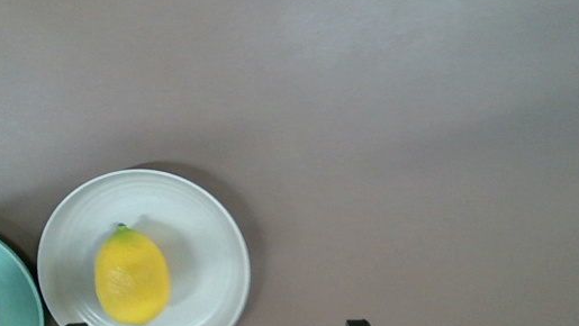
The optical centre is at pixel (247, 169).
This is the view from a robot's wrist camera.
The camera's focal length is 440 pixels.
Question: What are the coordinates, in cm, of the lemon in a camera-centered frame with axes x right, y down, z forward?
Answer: (-10.1, 8.5, 37.4)

